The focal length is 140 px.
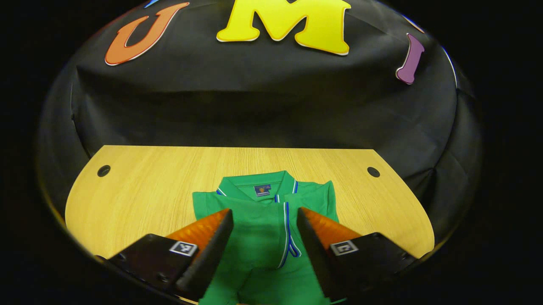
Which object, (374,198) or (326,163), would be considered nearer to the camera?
(374,198)

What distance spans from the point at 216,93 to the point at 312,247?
0.342 m

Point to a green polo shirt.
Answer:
(258,225)

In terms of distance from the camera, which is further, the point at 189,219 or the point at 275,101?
the point at 275,101

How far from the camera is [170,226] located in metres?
0.161

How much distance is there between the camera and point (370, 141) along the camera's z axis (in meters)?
0.413

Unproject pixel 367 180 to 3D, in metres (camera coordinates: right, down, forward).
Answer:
(0.263, 0.081, 0.297)

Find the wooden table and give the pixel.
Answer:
(148,190)

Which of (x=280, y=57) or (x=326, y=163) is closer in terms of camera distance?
(x=280, y=57)

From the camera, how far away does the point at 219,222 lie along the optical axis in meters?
0.107

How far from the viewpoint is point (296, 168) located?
328mm

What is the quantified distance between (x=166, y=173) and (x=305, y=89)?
0.407 metres

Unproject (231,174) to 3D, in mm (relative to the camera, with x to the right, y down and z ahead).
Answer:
(-89, 51, 291)

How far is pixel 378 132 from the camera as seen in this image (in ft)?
1.241

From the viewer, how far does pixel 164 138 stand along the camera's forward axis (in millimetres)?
313

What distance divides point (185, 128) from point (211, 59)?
8.35 inches

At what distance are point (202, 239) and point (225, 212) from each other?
5.5cm

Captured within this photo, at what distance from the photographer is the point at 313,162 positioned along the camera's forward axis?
0.351 metres

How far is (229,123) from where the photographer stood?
325 millimetres
